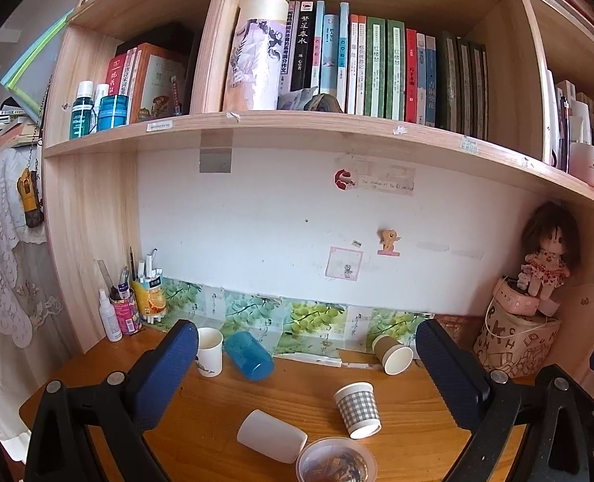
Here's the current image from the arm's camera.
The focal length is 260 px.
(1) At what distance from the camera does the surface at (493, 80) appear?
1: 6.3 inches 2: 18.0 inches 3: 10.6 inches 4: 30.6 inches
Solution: 3: 10.6 inches
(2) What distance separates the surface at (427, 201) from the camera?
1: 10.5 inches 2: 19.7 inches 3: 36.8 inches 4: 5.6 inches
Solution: 2: 19.7 inches
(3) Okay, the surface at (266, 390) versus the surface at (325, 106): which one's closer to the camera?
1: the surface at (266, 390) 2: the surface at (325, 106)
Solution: 2: the surface at (325, 106)
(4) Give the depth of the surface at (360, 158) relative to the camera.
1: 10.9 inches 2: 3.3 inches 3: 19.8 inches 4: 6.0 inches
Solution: 3: 19.8 inches
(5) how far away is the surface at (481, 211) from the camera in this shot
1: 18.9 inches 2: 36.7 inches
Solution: 1: 18.9 inches
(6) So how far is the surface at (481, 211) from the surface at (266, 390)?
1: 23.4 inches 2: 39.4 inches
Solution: 1: 23.4 inches
